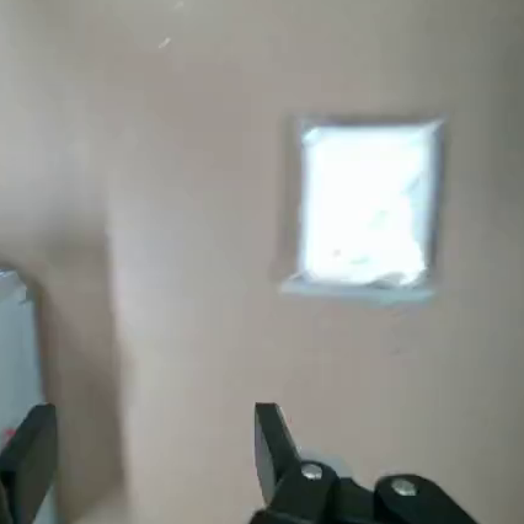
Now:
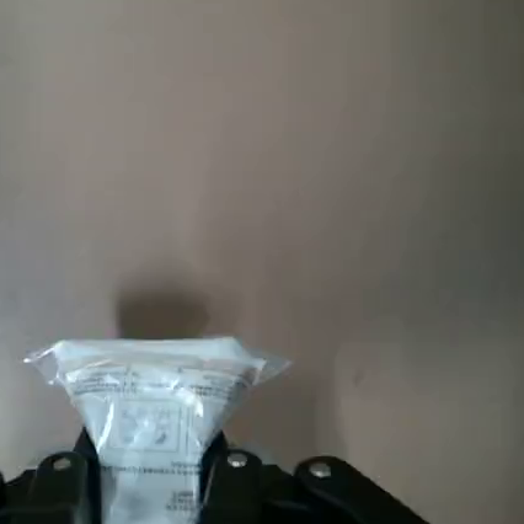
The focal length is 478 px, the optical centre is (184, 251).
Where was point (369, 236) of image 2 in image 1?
[464, 105]
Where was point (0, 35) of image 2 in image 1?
[251, 4]
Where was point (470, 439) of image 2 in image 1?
[523, 220]
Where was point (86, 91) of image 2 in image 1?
[300, 33]
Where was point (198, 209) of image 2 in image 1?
[364, 96]
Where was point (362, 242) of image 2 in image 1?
[459, 109]
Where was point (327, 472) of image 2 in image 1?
on the gripper
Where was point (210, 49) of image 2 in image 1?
[373, 5]
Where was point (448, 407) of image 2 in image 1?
[510, 202]
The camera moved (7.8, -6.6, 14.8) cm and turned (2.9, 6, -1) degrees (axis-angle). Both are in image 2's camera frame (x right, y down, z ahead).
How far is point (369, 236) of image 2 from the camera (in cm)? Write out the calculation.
In image 1: (464, 105)
Lens distortion: small
With the camera's turn undone = (464, 105) rotated by (-2.9, -6, 1) degrees = (399, 142)
Disparity in y = 142 - 236 = -94 px
Pixels from centre = 142 - 251 = -109 px
Depth = (focal length * move down - pixels from centre * move ahead) / disparity = (478 * (-6.6) - (-109) * 14.8) / (-94) = (-3154.8 - (-1613.2)) / (-94) = -1541.6 / (-94) = 16.4 cm
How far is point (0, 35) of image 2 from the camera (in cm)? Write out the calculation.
In image 1: (251, 4)
Lens distortion: small
With the camera's turn undone = (251, 4) rotated by (-2.9, -6, 1) degrees = (203, 37)
Disparity in x = 203 - 0 = 203 px
Pixels from centre = 203 - 184 = 19 px
Depth = (focal length * move right - pixels from centre * move ahead) / disparity = (478 * 7.8 - 19 * 14.8) / 203 = (3728.4 - 281.2) / 203 = 3447.2 / 203 = 17.0 cm
